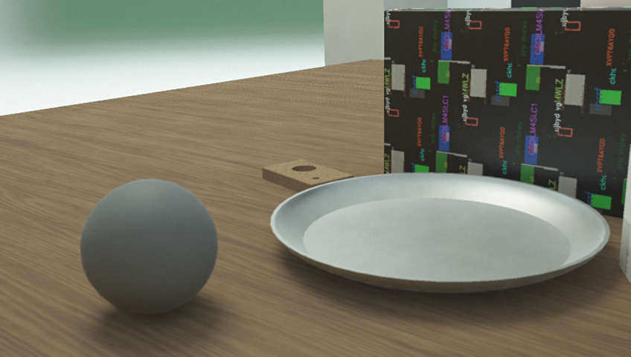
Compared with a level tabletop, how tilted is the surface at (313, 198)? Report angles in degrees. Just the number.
43
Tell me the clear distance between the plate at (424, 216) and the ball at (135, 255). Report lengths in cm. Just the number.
4
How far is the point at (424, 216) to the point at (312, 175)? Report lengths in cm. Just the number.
10
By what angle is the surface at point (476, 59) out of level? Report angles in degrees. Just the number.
90
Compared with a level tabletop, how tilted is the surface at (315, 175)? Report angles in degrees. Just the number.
0
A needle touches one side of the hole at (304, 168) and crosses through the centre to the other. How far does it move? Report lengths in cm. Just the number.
2
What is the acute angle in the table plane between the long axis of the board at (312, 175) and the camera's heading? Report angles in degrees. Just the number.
36
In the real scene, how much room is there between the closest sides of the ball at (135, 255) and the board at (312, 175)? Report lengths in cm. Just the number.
14
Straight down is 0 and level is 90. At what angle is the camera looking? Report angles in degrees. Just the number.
75
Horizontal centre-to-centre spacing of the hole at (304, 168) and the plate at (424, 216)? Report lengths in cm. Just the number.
15
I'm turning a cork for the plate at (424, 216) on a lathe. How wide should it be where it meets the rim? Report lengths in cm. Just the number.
17
